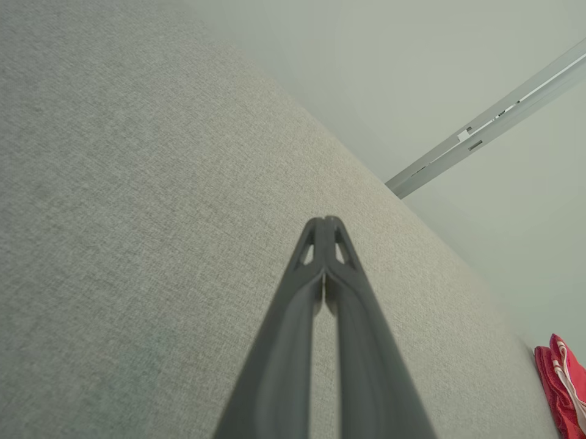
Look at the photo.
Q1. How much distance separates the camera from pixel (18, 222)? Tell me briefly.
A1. Approximately 138 mm.

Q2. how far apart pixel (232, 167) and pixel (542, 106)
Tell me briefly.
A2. Approximately 742 mm.

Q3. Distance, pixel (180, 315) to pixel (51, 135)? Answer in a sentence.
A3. It comes to 120 mm.

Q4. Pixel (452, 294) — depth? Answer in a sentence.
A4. It's about 383 mm away.

